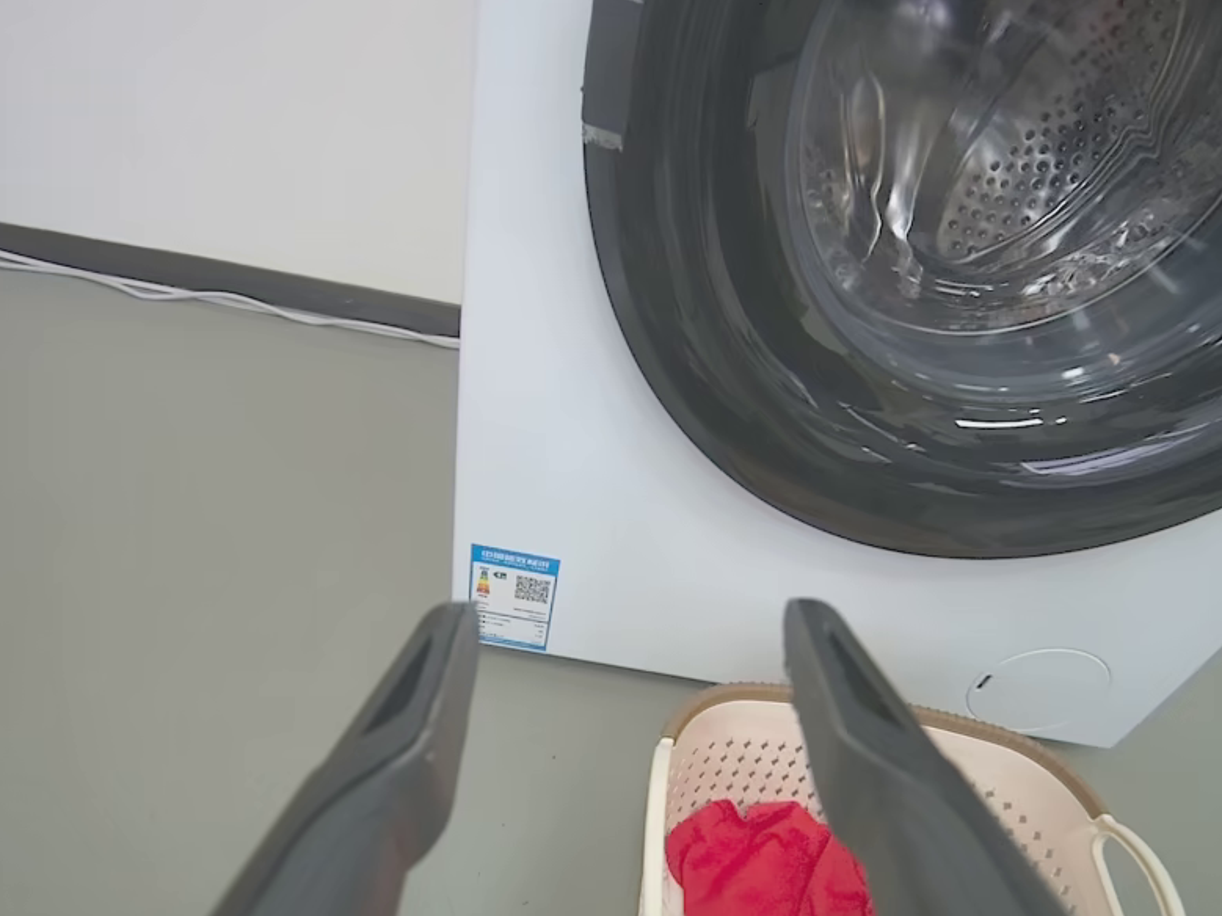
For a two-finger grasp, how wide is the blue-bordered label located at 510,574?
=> I'd put it at 6.9 cm.
